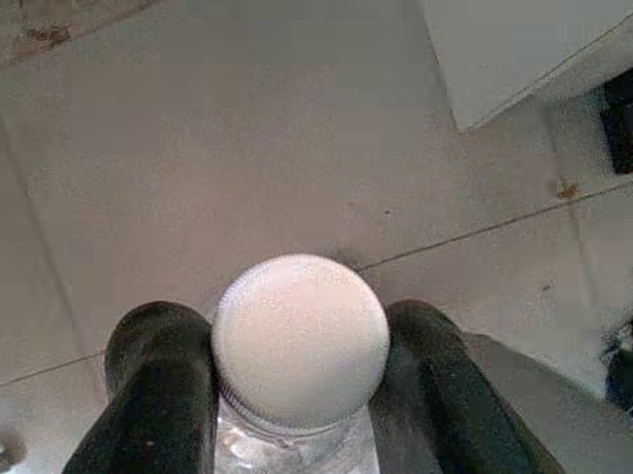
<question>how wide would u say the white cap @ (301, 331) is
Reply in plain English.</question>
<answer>Approximately 2.7 centimeters.</answer>
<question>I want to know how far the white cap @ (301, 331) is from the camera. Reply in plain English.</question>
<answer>I'd say 8.6 centimeters.</answer>
